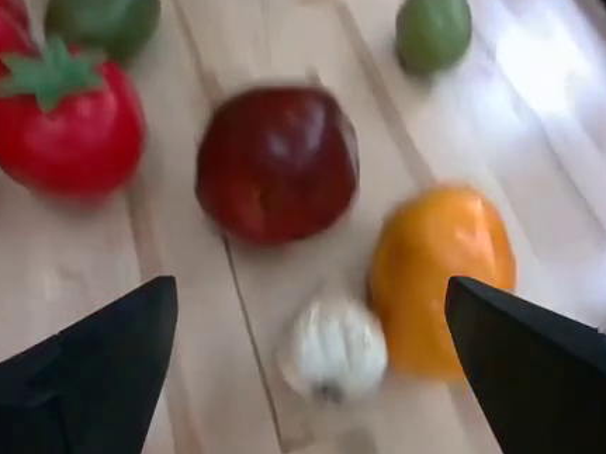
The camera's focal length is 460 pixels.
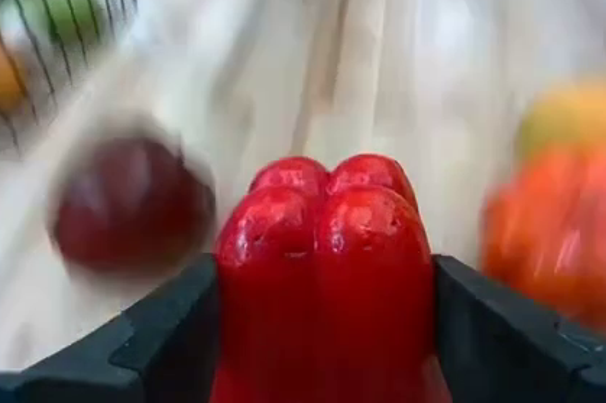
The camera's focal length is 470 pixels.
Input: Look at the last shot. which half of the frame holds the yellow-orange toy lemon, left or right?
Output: right
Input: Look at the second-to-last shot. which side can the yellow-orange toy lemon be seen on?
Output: right
